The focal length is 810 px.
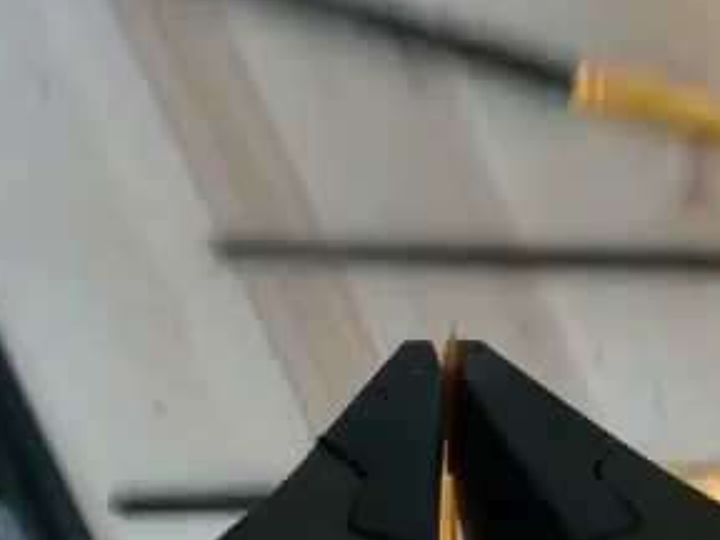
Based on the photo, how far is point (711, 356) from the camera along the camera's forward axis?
188 millimetres

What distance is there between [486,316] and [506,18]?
70 mm

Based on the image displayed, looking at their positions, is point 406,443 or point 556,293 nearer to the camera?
point 406,443

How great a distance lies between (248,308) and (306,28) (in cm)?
7.0

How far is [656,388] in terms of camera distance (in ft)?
0.628

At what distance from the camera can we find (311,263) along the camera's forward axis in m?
0.202

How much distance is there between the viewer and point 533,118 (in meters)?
0.187

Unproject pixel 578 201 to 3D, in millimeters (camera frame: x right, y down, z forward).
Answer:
(51, -16, 188)

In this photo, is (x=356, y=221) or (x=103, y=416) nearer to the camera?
(x=356, y=221)

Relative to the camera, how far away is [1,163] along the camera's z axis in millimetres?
213

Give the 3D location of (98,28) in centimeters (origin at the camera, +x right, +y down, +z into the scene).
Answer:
(-6.5, -6.0, 20.2)

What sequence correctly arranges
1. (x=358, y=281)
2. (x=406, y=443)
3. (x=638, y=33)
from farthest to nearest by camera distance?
(x=358, y=281) > (x=638, y=33) > (x=406, y=443)

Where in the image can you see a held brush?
(443, 513)

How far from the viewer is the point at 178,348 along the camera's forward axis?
0.697ft

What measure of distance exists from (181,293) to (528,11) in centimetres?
11.0

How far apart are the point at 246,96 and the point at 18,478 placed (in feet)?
0.405

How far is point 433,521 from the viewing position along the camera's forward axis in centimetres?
6.3

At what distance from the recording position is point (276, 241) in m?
0.203
